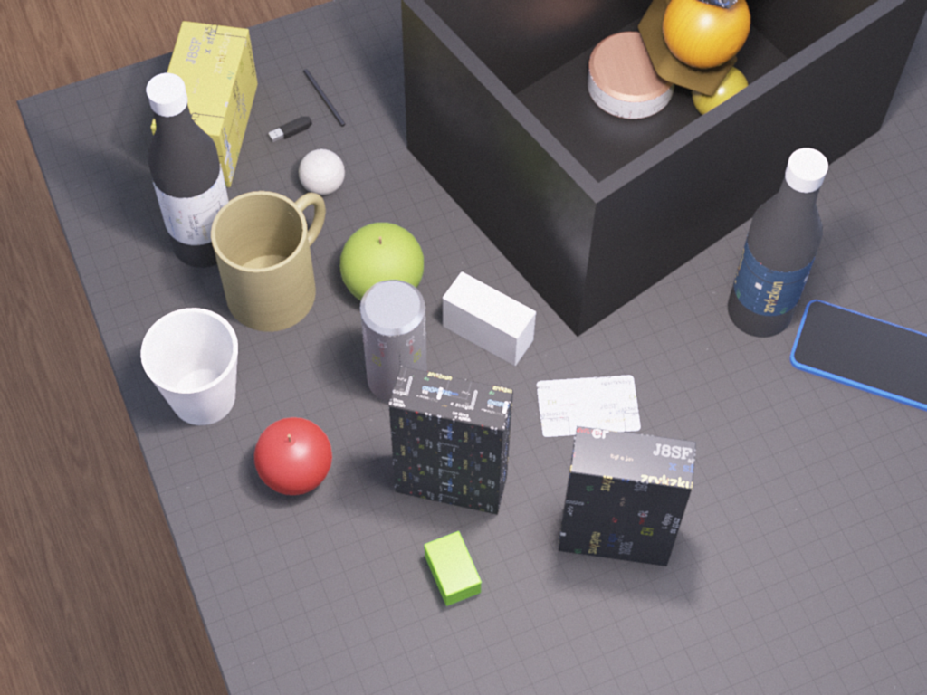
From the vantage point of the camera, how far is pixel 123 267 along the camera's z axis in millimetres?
1519

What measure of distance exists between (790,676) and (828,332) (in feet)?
1.057

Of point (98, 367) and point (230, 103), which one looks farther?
point (98, 367)

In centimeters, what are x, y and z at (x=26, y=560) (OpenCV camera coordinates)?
(-55.7, 27.2, 209.3)

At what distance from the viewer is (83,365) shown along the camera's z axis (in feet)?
7.307

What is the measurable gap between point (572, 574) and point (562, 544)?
0.092ft

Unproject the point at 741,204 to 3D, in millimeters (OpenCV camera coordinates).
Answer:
(255, -131, 1505)

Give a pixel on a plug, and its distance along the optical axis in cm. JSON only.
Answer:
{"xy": [291, 128], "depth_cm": 158.0}

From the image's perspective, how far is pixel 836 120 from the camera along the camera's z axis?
1.500 m

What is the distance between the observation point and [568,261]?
140.7 cm

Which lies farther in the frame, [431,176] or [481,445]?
[431,176]

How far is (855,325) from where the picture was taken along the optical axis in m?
1.485

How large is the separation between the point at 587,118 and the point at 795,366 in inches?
12.79

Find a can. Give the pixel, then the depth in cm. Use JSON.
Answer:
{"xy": [392, 333], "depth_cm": 133.7}

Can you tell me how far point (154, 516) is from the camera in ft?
6.966

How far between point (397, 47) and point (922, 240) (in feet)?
1.789

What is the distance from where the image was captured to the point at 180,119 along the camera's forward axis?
134.7 cm

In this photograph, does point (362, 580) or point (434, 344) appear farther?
point (434, 344)

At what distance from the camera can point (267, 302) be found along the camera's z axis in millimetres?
1441
